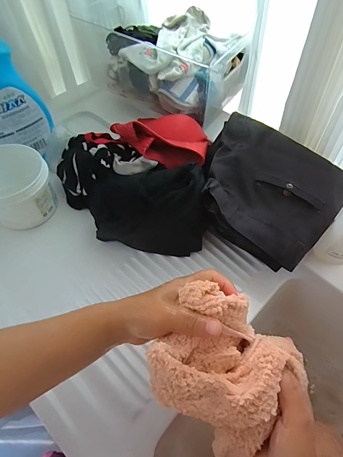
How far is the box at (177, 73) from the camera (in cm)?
68.1
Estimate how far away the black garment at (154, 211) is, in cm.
50.4
